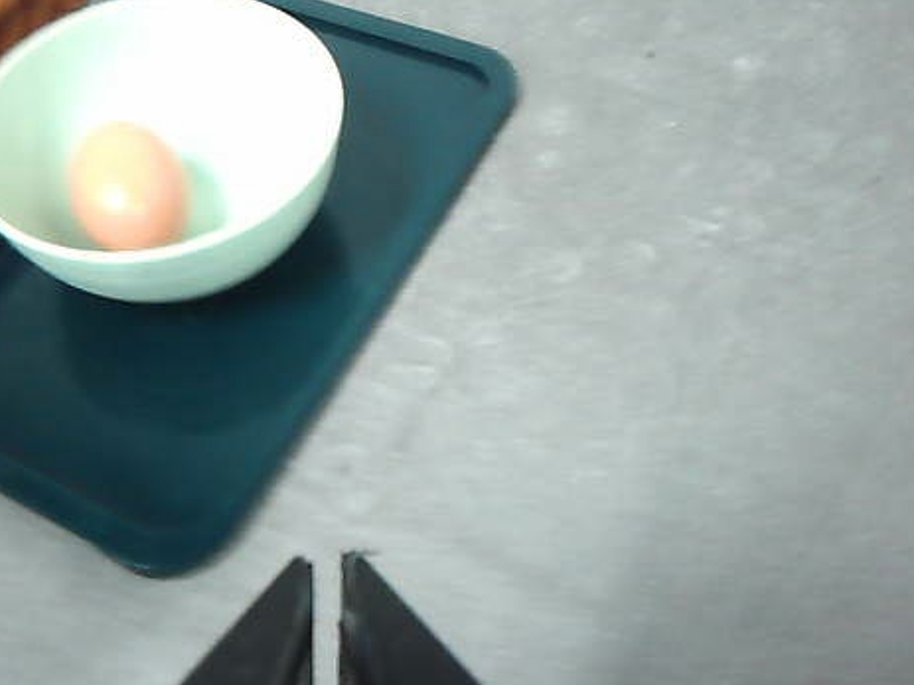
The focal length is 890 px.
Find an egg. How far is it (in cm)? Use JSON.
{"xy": [125, 180], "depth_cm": 31.5}
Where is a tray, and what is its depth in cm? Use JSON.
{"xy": [139, 423], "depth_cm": 31.3}
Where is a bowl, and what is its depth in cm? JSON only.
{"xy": [218, 72], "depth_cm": 34.3}
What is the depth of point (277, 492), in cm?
30.0
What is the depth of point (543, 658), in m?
0.27
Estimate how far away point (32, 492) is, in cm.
29.9
